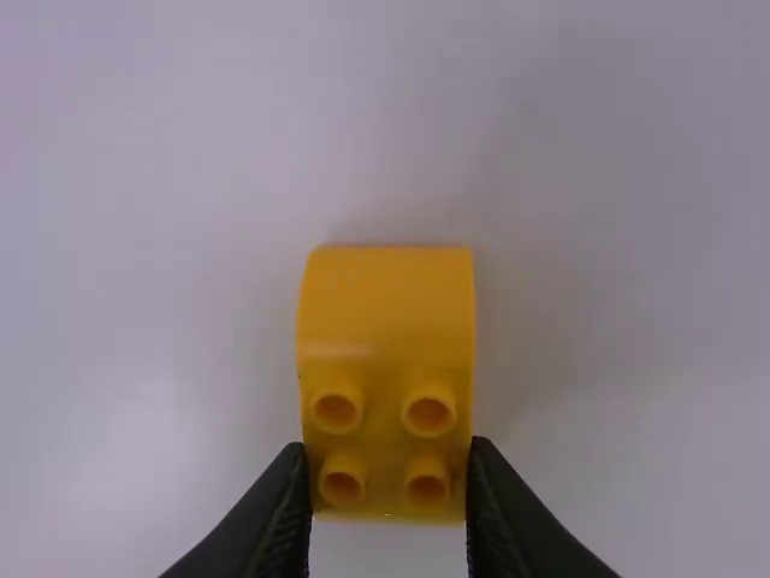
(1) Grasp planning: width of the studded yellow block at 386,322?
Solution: about 30 millimetres
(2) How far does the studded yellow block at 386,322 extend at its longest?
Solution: about 52 millimetres
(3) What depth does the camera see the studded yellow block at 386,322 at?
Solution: about 81 millimetres
